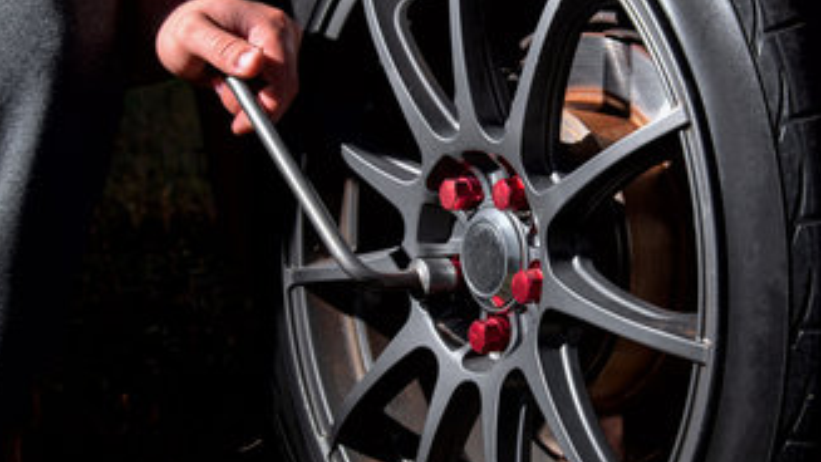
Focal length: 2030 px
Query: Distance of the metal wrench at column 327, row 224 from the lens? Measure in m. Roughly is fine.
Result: 1.34 meters
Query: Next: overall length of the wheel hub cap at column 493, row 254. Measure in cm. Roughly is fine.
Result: 6 centimeters
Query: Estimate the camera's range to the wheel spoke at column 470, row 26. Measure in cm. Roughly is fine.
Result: 129 centimeters
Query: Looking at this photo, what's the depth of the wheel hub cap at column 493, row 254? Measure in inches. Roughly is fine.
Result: 50 inches
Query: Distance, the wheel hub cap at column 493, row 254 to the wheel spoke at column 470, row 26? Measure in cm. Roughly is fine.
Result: 15 centimeters
